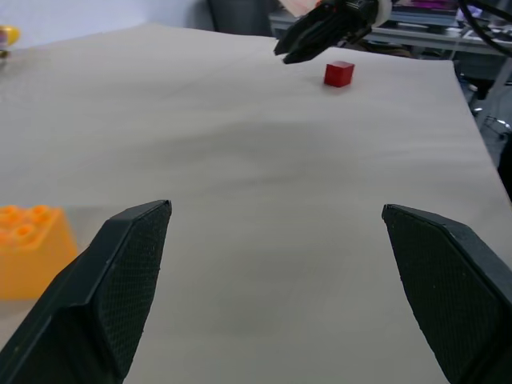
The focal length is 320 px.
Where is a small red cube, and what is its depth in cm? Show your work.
Position in the image: (338, 74)
Opposite edges: (325, 71), (352, 77)
Size in pixels = √((352 - 325)² + (77 - 71)²) = 28 px
Actual size ≈ 4.5 cm
Depth = focal length × actual size / size in pixels = 320 × 4.5 / 28 = 51.4 cm
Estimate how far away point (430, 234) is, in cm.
7.7
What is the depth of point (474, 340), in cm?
6.2
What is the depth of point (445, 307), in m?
0.070
